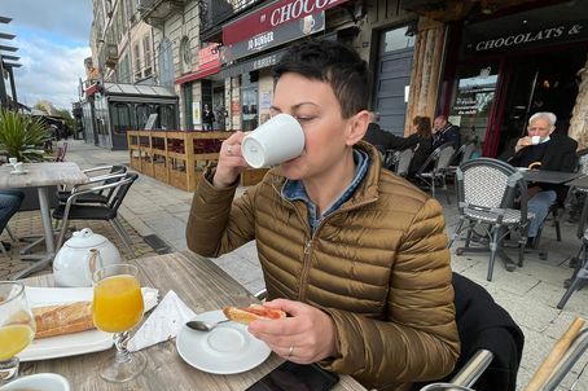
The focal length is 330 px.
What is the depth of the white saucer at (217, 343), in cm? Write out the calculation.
Opposite edges: (176, 349), (270, 349)
Real size ≈ 25.8 cm
Size in pixels = 270 − 176 = 94 px
Distance = focal length × real size ÷ size in pixels = 330 × 25.8 ÷ 94 = 90.6 cm
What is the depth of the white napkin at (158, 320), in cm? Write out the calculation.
Opposite edges: (180, 298), (131, 351)
Real size ≈ 22.3 cm
Size in pixels = √((180 − 131)² + (351 − 298)²) = 72 px
Distance = focal length × real size ÷ size in pixels = 330 × 22.3 ÷ 72 = 102.2 cm
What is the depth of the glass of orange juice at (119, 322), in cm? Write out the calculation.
Opposite edges: (119, 264), (118, 382)
Real size ≈ 31.2 cm
Size in pixels = √((119 − 118)² + (382 − 264)²) = 118 px
Distance = focal length × real size ÷ size in pixels = 330 × 31.2 ÷ 118 = 87.3 cm
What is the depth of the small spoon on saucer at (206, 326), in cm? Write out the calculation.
Opposite edges: (185, 323), (229, 321)
Real size ≈ 12.7 cm
Size in pixels = √((229 − 185)² + (323 − 321)²) = 44 px
Distance = focal length × real size ÷ size in pixels = 330 × 12.7 ÷ 44 = 95.2 cm
